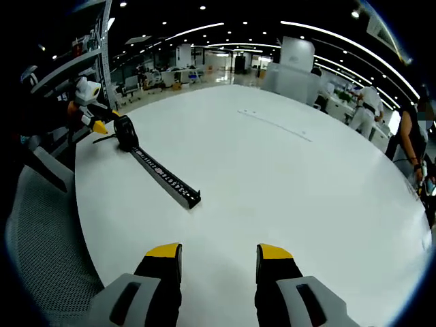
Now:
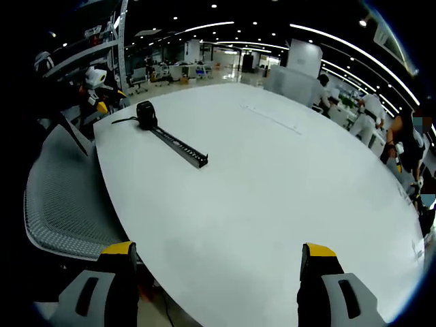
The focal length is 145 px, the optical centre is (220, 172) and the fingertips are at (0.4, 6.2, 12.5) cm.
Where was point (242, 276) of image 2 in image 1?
out of view
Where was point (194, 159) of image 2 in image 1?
[182, 197]
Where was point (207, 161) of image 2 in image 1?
[200, 199]
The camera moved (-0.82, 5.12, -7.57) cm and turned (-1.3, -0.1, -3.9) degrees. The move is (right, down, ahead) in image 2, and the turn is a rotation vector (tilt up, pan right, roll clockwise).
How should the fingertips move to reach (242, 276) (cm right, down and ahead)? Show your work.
Match in image 1: out of view, so can't triangulate
Depth by eye ≈ 16.0 cm
Right of the camera ≈ 3.1 cm
Down from the camera ≈ 14.2 cm
Offset = (right, down, depth) - fingertips = (3.1, 14.2, 16.0) - (0.4, 6.2, 12.5) = (2.7, 8.0, 3.5) cm
Would closing now pinch that exact spot? no
